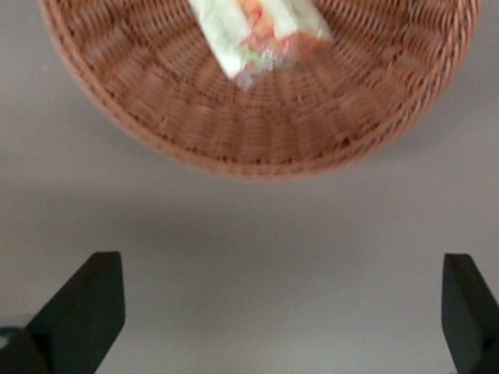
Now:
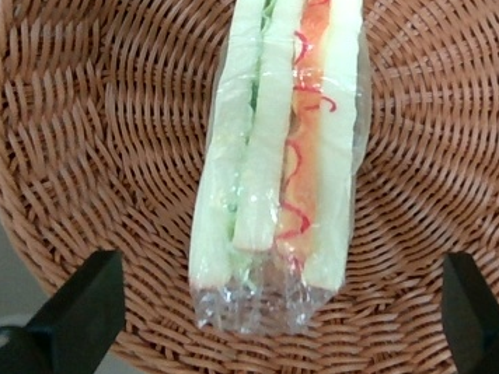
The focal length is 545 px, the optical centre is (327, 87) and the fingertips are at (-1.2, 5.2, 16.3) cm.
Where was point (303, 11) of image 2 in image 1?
out of view
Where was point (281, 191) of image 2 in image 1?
[243, 10]
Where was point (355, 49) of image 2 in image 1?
out of view
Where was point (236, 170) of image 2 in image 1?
[217, 17]
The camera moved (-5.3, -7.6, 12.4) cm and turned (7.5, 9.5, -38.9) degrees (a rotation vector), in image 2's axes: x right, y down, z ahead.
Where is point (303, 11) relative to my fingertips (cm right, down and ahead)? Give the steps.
In image 1: out of view, so can't triangulate
Depth ≈ 20.9 cm
Right of the camera = (x - centre x) * depth / focal length = (303 - 327) * 20.9 / 545 = -0.9 cm
Down from the camera = (y - centre y) * depth / focal length = (11 - 87) * 20.9 / 545 = -2.9 cm
Offset = (right, down, depth) - fingertips = (-0.9, -2.9, 20.9) - (-1.2, 5.2, 16.3) = (0.3, -8.1, 4.6) cm
Between the fingers? no
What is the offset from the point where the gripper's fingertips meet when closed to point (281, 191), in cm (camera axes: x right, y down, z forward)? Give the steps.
In image 1: (243, 10)
Lens distortion: small
With the camera's turn undone = (243, 10) rotated by (-7.5, -9.5, 38.9) degrees = (202, 9)
Disparity in y = 9 - 191 = -182 px
Pixels from centre = 9 - 87 = -78 px
Depth = (focal length * move down - pixels from centre * move ahead) / disparity = (545 * (-7.6) - (-78) * 12.4) / (-182) = (-4142 - (-967.2)) / (-182) = -3174.8 / (-182) = 17.4 cm
Right of the camera = (x - centre x) * depth / focal length = (281 - 327) * 17.4 / 545 = -1.5 cm
Down from the camera = (y - centre y) * depth / focal length = (191 - 87) * 17.4 / 545 = 3.3 cm
Offset = (right, down, depth) - fingertips = (-1.5, 3.3, 17.4) - (-1.2, 5.2, 16.3) = (-0.3, -1.9, 1.1) cm
Between the fingers? maybe
